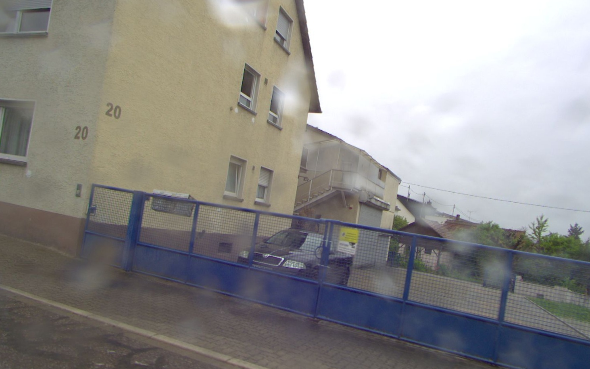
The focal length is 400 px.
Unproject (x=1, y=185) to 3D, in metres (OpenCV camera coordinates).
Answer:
(-5.36, 0.04, 7.60)

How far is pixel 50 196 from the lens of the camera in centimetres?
885

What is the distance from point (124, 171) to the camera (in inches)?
363

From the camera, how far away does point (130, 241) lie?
7754 mm

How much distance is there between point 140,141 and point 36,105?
2332 mm

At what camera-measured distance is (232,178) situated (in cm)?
1365

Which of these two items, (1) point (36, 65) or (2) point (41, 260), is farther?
(1) point (36, 65)

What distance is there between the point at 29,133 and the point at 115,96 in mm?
3093

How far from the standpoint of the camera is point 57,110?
9063 mm

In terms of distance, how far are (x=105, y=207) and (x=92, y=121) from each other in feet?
5.70

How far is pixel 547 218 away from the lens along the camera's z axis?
40185mm

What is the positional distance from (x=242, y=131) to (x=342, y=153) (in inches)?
472

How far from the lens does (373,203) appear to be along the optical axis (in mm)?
23309

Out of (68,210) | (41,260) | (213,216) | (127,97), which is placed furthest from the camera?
(213,216)

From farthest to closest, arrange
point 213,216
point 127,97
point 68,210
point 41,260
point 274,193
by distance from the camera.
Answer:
point 274,193 > point 213,216 > point 127,97 > point 68,210 > point 41,260

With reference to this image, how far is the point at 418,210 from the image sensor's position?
212 ft

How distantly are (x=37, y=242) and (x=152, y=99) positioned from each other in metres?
3.91

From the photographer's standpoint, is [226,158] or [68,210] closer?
[68,210]

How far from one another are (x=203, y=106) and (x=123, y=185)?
3.29m

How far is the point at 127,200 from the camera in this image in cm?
934

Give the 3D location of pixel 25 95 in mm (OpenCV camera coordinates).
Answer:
(-6125, -1931, 9588)

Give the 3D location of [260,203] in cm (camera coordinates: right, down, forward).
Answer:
(-128, 70, 1500)

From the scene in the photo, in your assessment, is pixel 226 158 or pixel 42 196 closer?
pixel 42 196
